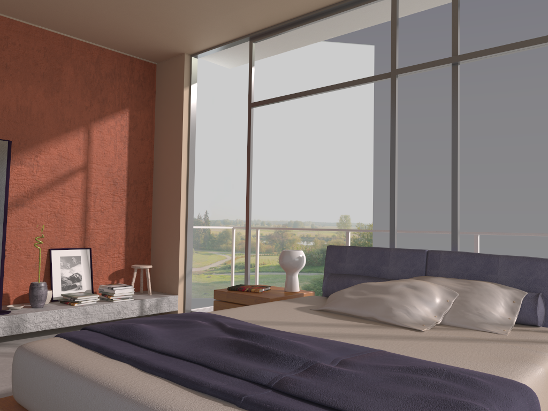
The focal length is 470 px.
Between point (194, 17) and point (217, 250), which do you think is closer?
point (194, 17)

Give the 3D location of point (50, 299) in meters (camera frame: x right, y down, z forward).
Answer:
(-2.27, 0.95, 4.82)

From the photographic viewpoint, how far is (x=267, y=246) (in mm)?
22817

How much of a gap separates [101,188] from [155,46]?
5.79 ft

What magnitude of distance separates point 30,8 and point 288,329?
13.5ft

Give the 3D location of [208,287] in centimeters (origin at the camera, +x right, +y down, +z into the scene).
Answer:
(-308, 386, 2230)

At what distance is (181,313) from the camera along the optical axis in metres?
2.70

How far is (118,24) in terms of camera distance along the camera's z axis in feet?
16.1

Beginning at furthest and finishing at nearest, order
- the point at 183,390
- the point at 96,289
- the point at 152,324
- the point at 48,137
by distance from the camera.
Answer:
the point at 96,289, the point at 48,137, the point at 152,324, the point at 183,390

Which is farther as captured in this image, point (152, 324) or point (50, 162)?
point (50, 162)

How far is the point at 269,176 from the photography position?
23.0m

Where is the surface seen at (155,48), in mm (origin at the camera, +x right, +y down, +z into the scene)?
(-1393, -1839, 5577)

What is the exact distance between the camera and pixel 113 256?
18.3 feet

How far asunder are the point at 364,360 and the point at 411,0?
3589 mm

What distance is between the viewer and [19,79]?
4834mm

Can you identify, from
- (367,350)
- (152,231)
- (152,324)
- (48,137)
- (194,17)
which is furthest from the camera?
(152,231)

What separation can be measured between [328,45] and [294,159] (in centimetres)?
604

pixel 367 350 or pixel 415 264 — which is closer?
pixel 367 350

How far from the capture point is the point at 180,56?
575 cm

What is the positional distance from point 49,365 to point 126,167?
4.14 meters

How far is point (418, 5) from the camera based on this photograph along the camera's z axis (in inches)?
173

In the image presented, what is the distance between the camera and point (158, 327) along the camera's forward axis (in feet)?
7.57

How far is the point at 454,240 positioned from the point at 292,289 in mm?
1310
